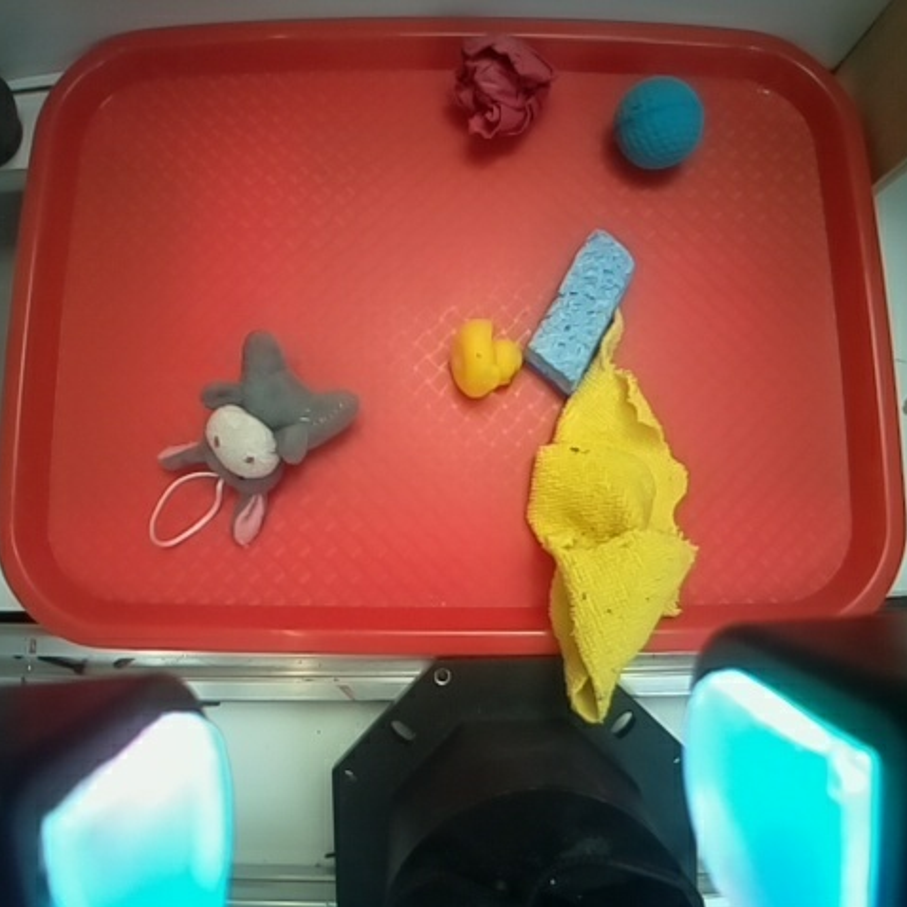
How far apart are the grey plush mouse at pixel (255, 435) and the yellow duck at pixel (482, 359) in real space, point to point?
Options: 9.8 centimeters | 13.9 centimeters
9.8 centimeters
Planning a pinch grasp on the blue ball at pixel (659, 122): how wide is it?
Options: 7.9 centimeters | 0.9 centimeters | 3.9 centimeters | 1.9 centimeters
3.9 centimeters
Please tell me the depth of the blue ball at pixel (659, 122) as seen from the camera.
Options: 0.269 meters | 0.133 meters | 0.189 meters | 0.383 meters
0.269 meters
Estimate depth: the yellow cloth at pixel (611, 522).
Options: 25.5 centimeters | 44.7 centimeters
25.5 centimeters
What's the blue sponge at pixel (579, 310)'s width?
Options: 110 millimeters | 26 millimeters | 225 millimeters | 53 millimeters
26 millimeters
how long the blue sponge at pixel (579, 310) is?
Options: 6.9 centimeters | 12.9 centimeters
6.9 centimeters
